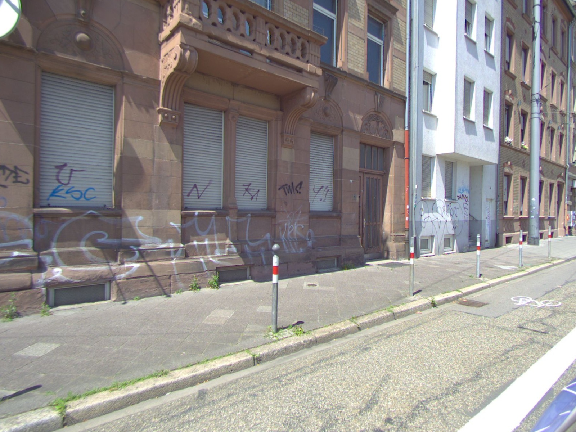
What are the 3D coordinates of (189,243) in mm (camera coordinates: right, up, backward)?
(-1781, -484, -6497)

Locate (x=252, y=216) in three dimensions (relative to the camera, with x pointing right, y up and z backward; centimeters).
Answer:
(-74, -2, -740)

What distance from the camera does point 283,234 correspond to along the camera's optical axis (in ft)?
25.9

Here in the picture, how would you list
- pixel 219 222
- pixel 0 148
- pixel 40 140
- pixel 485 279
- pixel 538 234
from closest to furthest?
pixel 0 148 → pixel 40 140 → pixel 219 222 → pixel 485 279 → pixel 538 234

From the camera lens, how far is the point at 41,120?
5.22 m

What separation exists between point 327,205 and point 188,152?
12.8 feet

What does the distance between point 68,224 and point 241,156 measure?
3.44 metres

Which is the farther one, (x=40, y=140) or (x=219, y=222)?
(x=219, y=222)

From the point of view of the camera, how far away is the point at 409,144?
37.0 ft

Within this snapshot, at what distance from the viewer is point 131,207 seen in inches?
229

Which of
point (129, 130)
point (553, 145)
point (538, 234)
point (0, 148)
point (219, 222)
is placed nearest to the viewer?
point (0, 148)

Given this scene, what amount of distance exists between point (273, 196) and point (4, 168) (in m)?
4.62

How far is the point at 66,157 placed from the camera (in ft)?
17.8

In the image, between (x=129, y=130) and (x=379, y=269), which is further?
(x=379, y=269)

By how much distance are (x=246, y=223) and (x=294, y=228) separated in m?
1.29

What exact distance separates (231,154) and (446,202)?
893 cm

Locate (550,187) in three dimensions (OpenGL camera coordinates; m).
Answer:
(15.71, 1.65, -21.38)

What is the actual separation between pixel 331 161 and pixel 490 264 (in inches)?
219

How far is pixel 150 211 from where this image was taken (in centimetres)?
602

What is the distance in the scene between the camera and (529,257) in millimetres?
12263

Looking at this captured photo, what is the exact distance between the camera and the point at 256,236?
295 inches

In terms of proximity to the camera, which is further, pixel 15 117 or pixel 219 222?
pixel 219 222

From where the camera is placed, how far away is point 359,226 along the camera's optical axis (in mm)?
10203
